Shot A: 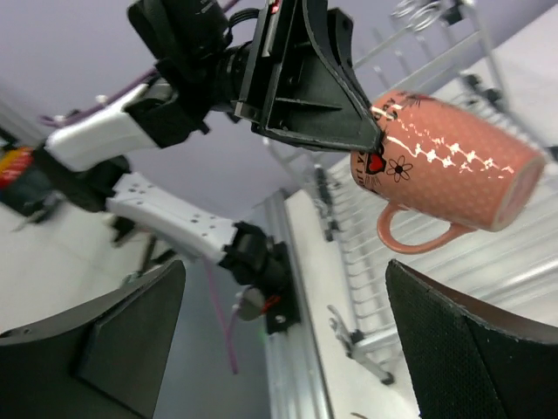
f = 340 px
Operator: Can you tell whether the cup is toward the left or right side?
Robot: right
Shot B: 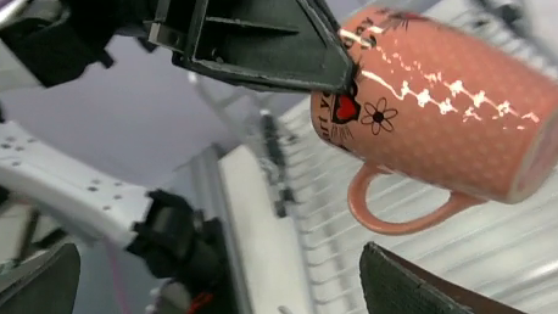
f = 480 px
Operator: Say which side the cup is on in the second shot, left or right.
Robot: right
